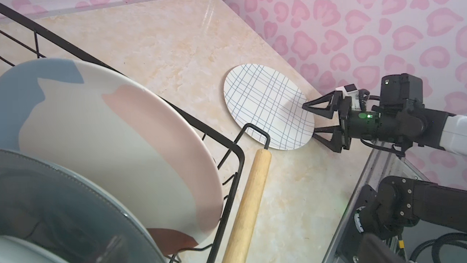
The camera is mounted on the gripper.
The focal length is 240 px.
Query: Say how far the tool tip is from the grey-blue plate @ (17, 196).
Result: 236 millimetres.
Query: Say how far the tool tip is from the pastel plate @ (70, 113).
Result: 208 millimetres.
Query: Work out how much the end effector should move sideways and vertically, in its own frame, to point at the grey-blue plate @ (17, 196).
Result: Left 198 millimetres / down 75 millimetres.
